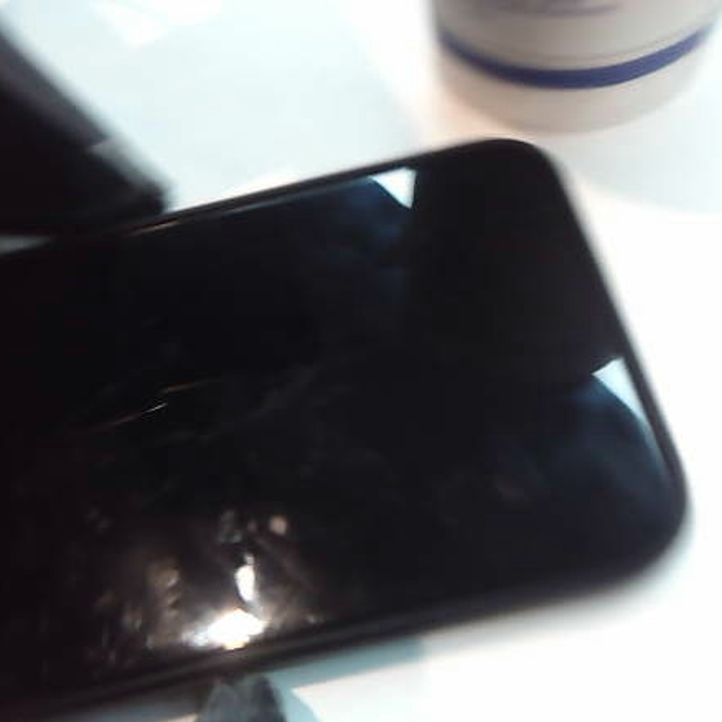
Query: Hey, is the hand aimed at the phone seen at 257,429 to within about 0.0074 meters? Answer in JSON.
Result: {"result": false}
